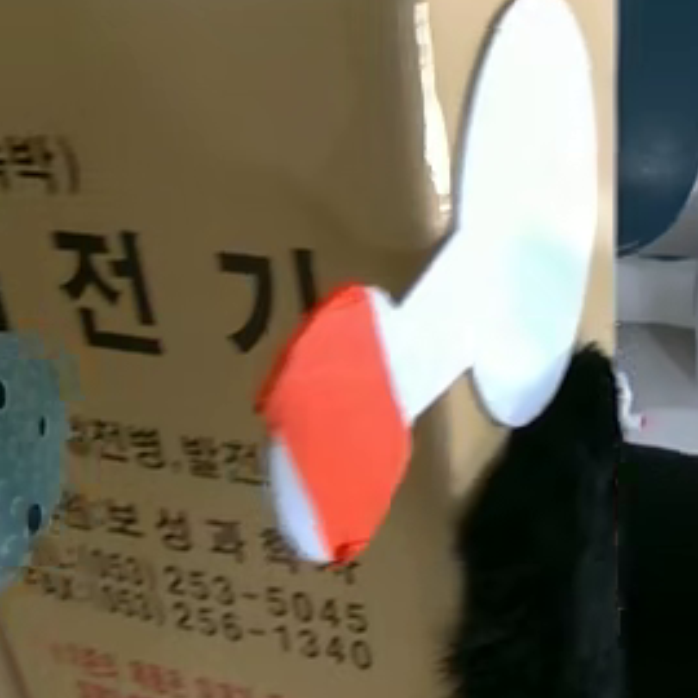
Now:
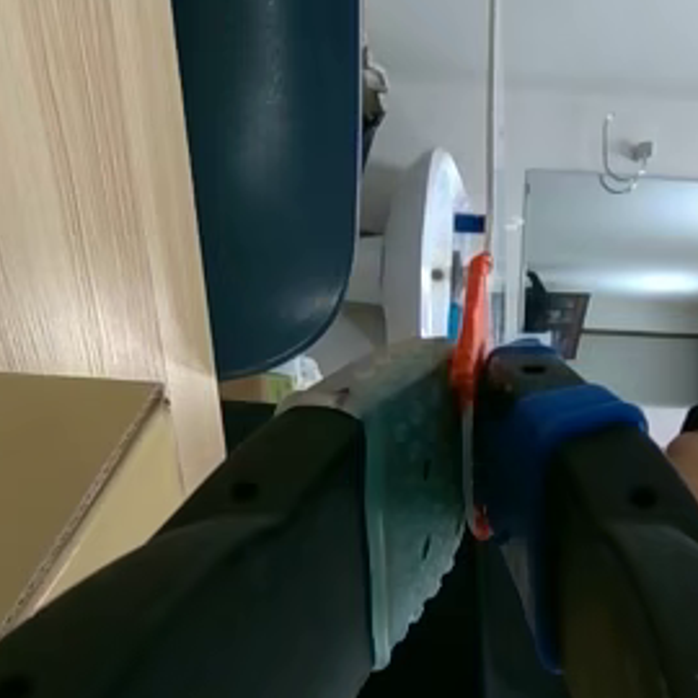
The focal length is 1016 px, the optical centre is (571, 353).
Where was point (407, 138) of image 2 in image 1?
out of view
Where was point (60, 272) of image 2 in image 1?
hidden
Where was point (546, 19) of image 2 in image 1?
out of view
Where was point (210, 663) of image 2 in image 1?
on the gripper
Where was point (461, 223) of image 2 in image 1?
out of view
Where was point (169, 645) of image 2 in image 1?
on the gripper
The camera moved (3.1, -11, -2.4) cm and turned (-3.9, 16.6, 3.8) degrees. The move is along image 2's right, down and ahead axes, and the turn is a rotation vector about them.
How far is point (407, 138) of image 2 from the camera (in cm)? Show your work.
In image 1: out of view, so can't triangulate
Depth by eye ≈ 270.4 cm
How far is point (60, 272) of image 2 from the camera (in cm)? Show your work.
In image 1: hidden, so can't triangulate
Depth by eye ≈ 38.6 cm
